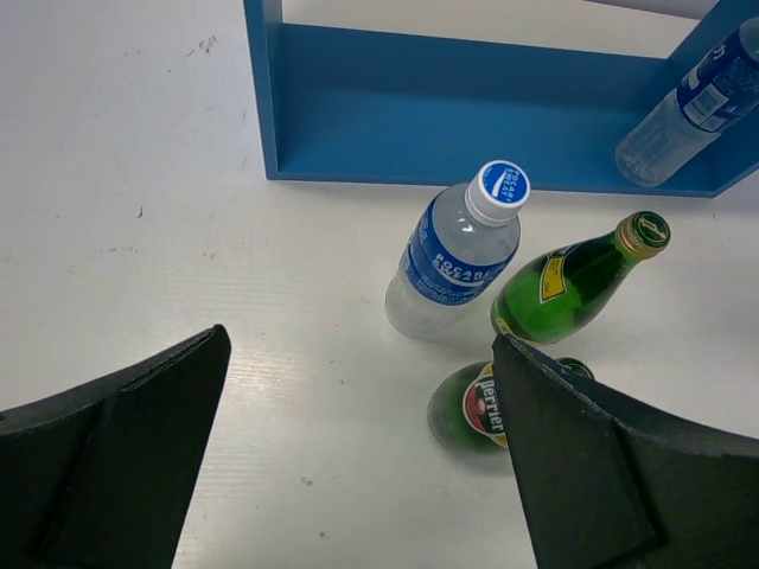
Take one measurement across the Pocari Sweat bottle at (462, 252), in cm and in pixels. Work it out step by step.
Physical size ≈ 6.0 cm
Edges: (422, 214), (492, 280)
Apparent size = √((492 − 422)² + (280 − 214)²) = 96 px
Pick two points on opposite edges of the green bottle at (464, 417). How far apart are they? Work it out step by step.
Physical size ≈ 5.8 cm
Edges: (456, 373), (472, 455)
Apparent size = √((472 − 456)² + (455 − 373)²) = 84 px
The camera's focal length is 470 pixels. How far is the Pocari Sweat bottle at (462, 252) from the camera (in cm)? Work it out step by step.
Distance from the camera = focal length × physical size ÷ apparent size = 470 × 6.0 ÷ 96 = 29.4 cm
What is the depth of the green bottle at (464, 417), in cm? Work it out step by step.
Distance from the camera = focal length × physical size ÷ apparent size = 470 × 5.8 ÷ 84 = 32.5 cm
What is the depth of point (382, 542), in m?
0.359
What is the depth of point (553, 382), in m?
0.100
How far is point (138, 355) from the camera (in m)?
0.380
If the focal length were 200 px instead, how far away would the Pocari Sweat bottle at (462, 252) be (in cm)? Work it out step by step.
Distance from the camera = focal length × physical size ÷ apparent size = 200 × 6.0 ÷ 96 = 12.5 cm
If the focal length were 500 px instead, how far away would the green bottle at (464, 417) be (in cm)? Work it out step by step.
Distance from the camera = focal length × physical size ÷ apparent size = 500 × 5.8 ÷ 84 = 34.5 cm
